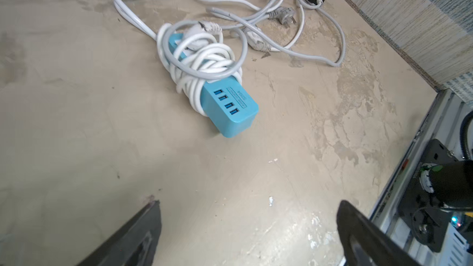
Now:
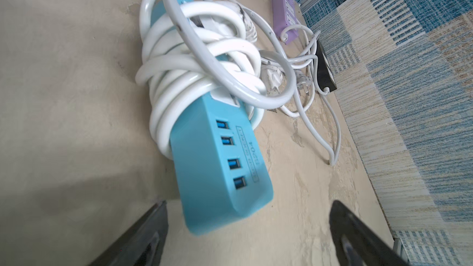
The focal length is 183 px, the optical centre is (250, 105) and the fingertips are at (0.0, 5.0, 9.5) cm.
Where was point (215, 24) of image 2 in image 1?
[193, 44]
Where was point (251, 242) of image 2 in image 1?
[272, 136]
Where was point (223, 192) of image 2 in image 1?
[226, 117]
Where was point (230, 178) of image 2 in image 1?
[228, 112]
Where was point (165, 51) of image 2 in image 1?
[179, 75]
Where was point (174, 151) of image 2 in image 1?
[204, 112]
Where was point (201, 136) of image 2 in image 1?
[210, 101]
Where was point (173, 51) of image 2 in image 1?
[182, 73]
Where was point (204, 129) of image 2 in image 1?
[210, 98]
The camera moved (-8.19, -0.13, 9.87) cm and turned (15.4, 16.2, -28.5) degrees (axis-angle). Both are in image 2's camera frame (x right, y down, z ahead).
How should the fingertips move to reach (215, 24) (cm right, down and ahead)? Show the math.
In image 1: (193, 44)
Lens distortion: small, but non-square pixels can throw off triangulation
Depth ≈ 12.6 cm
Right of the camera ≈ -2.3 cm
Down from the camera ≈ -5.2 cm
Offset = (right, down, depth) − fingertips = (-2.3, -5.2, 12.6) − (0.0, 5.0, 9.5) = (-2.3, -10.2, 3.1) cm
Between the fingers? no
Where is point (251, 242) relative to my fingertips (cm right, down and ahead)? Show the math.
In image 1: (272, 136)
Lens distortion: small
Corrected for the turn = (272, 136) rotated by (-15.4, -16.2, 28.5) degrees = (189, 184)
Parallax in x = 189 − 251 = -62 px
Pixels from centre = 189 − 250 = -61 px
Depth = (focal length × move right − pixels from centre × move ahead) / parallax = (183 × (-8.19) − (-61) × 9.87) / (-62) = (-1498.77 − (-602.07)) / (-62) = -896.7 / (-62) = 14.5 cm
Right of the camera ≈ 0.1 cm
Down from the camera ≈ 10.2 cm
Offset = (right, down, depth) − fingertips = (0.1, 10.2, 14.5) − (0.0, 5.0, 9.5) = (0.1, 5.2, 5.0) cm
Between the fingers? no
